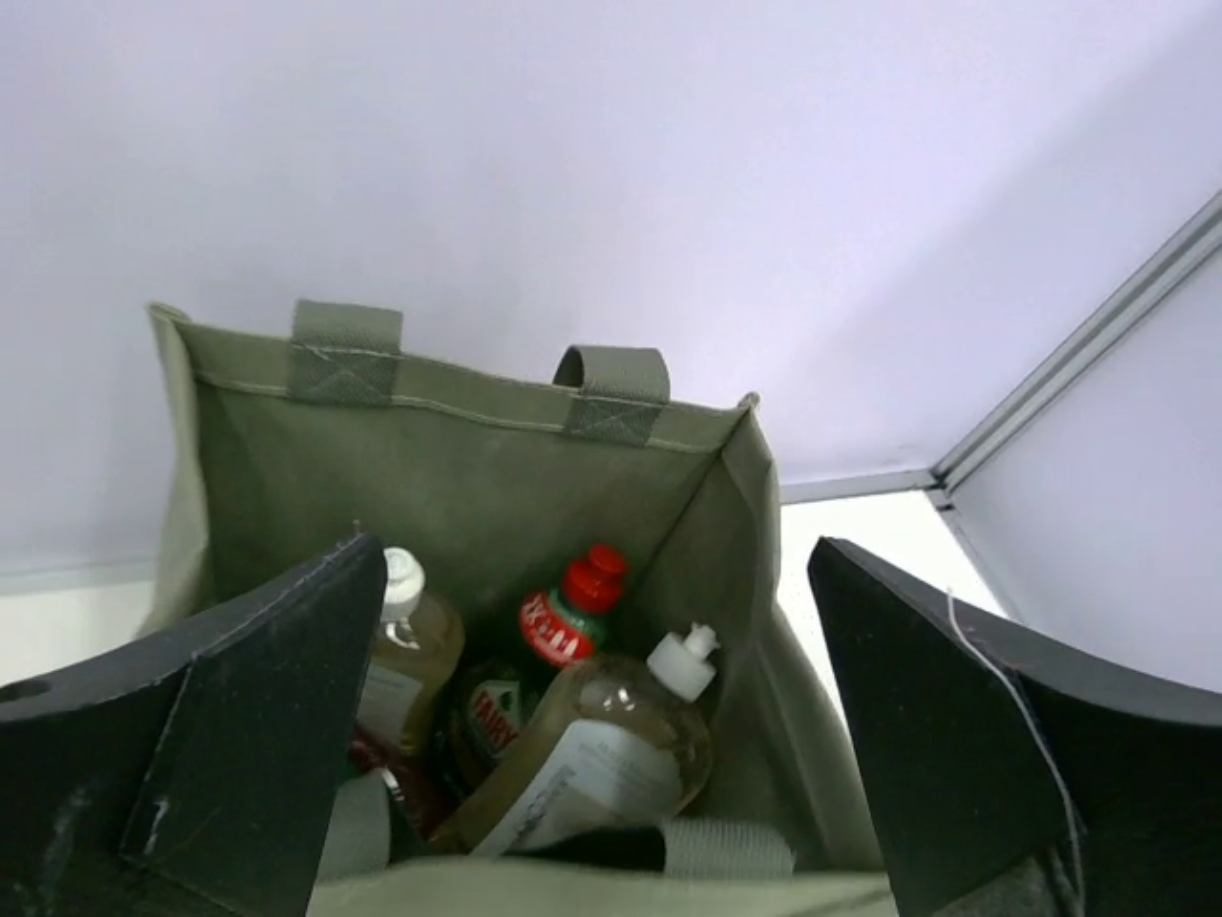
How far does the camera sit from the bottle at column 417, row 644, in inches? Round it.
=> 15 inches.
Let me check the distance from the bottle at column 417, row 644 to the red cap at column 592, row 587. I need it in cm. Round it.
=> 9 centimetres.
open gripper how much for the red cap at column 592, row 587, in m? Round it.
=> 0.04 metres.
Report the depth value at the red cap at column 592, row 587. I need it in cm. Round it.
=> 38 centimetres.
